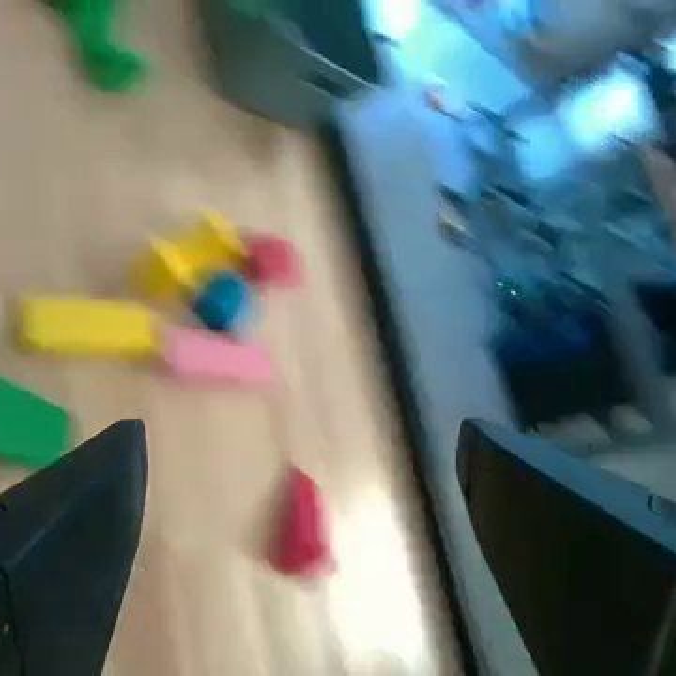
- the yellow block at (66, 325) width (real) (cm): 3
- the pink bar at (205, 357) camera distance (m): 0.34
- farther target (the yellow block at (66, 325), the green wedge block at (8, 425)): yellow block
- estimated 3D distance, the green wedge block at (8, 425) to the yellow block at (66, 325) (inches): 2
